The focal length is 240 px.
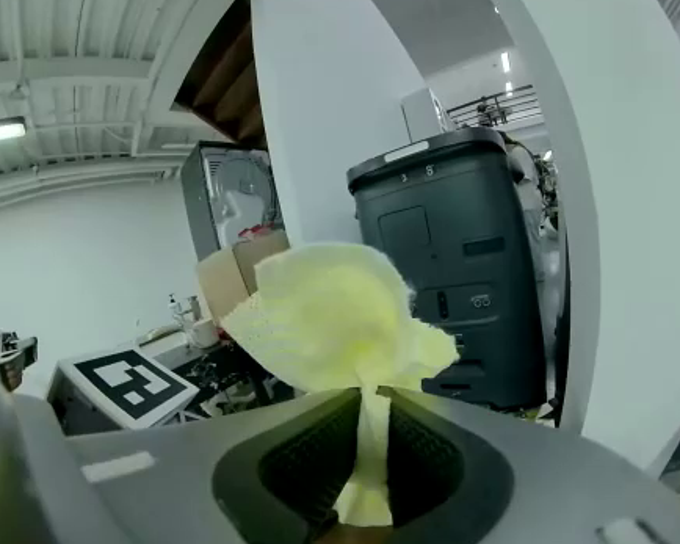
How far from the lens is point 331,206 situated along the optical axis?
0.96 meters

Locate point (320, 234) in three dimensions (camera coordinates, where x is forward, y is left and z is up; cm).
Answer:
(90.3, 7.6, 14.4)

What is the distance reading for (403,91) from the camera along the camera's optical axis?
1831mm

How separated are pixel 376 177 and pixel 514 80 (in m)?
5.59

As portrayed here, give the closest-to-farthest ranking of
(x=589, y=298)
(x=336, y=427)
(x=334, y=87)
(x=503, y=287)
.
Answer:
(x=336, y=427) → (x=589, y=298) → (x=503, y=287) → (x=334, y=87)

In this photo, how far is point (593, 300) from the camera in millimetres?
226

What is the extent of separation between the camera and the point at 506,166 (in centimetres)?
54.1

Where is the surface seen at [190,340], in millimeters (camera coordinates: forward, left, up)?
(806, 562, -252)

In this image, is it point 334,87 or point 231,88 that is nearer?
point 334,87

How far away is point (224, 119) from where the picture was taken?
2.06 meters

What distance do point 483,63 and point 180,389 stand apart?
6.16 metres

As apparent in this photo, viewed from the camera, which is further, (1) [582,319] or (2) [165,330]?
(2) [165,330]

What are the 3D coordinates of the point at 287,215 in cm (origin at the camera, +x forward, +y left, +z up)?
(87.6, 19.9, 21.1)

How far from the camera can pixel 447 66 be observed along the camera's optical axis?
3.62m

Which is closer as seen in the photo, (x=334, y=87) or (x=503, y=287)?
(x=503, y=287)

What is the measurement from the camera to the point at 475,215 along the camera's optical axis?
0.57 meters

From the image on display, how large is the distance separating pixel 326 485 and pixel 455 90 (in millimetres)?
6082

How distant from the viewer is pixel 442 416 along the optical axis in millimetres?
72

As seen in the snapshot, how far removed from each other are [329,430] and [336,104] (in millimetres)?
1332

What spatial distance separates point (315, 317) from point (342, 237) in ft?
2.95

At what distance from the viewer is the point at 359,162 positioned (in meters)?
1.15

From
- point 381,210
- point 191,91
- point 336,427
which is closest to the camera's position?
point 336,427

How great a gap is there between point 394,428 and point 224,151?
1.93 m
